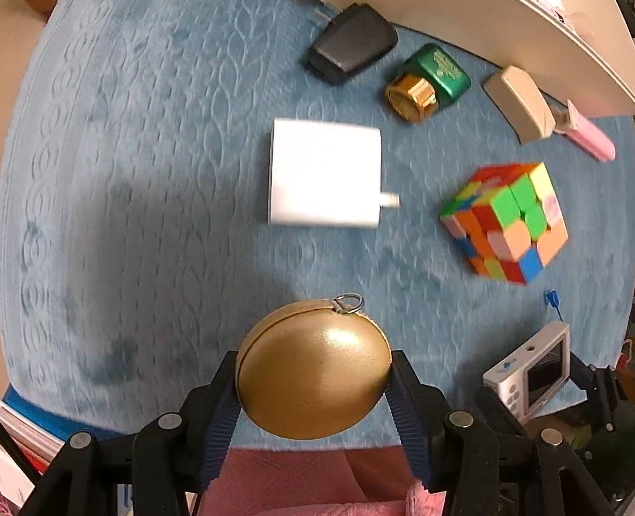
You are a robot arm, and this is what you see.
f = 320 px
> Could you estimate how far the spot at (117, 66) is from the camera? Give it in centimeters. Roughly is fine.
15 centimeters
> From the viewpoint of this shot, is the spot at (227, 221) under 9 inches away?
Yes
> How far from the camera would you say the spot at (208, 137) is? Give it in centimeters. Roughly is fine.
17 centimeters
